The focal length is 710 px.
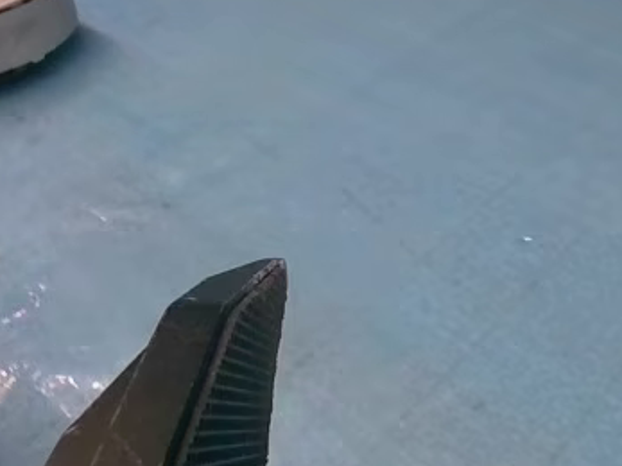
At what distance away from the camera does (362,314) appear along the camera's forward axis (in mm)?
215

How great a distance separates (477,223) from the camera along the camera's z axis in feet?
0.79

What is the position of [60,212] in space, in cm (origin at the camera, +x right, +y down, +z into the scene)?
(-9.0, -0.8, 26.8)

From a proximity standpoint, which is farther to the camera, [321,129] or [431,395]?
[321,129]

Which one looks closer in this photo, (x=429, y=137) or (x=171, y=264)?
(x=171, y=264)

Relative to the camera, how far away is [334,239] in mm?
242

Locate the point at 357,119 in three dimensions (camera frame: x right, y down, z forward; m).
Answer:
(0.019, -0.047, 0.293)

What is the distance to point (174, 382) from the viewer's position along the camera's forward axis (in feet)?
0.23

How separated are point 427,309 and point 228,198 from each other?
0.09m

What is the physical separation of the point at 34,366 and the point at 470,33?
0.24 metres

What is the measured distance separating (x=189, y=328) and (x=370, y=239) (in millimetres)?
165

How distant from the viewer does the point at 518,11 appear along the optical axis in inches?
13.73

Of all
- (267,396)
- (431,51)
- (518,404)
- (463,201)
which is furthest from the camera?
(431,51)

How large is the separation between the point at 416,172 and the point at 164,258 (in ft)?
0.31

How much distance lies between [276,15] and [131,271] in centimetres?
18.4

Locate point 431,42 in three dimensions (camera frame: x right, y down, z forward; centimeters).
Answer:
(5.7, -9.2, 33.3)

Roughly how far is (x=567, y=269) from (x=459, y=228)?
0.04 m

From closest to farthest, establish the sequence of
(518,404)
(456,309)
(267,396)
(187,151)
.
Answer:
(267,396)
(518,404)
(456,309)
(187,151)

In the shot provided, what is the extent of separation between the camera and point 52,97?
328 millimetres

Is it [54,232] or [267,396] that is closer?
[267,396]

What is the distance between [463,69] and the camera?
31.3 cm

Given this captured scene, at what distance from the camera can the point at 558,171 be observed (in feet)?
0.84

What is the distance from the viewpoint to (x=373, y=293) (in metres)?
0.22
